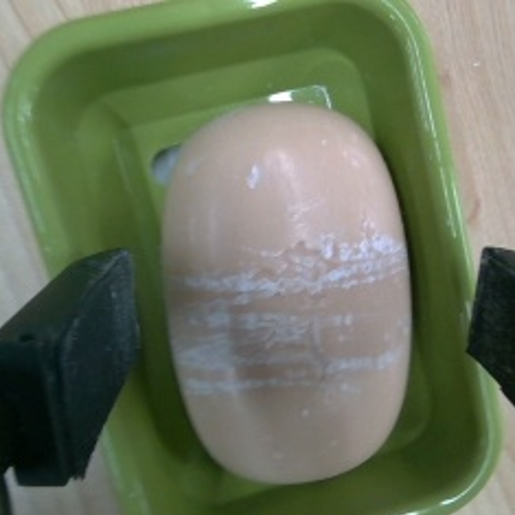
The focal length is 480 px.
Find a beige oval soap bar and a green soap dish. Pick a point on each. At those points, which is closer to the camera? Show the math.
Beige oval soap bar: at (285, 250), depth: about 8.0 cm
Green soap dish: at (134, 73), depth: about 10.9 cm
Compare the depths: 8.0 < 10.9
Closer: beige oval soap bar
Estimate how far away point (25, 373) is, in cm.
6.3
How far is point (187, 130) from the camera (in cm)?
12.5
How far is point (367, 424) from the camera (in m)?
0.090
